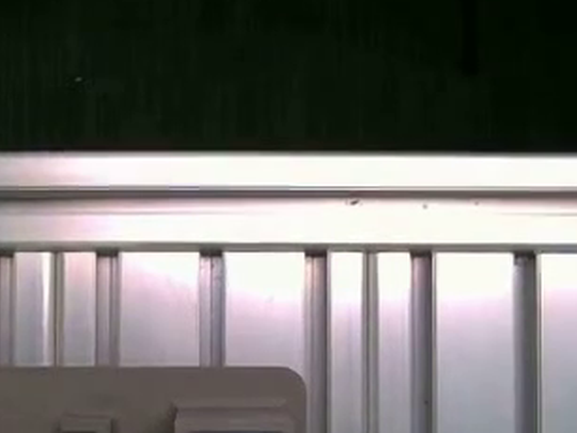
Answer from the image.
How far off is point 72,255 from whoever took this picture? I need it in centimetres. Roughly is fine.

27 centimetres

I'm trying to figure out how much farther back point 294,74 is than point 523,155. Any idea? I need it in centimetres. Roughly is fine.

80 centimetres

which is nearer, point 217,96 or point 450,221

point 450,221

Where along the depth axis is point 55,128, counting from the camera? I need it in centimetres. Roughly is fine.

105 centimetres

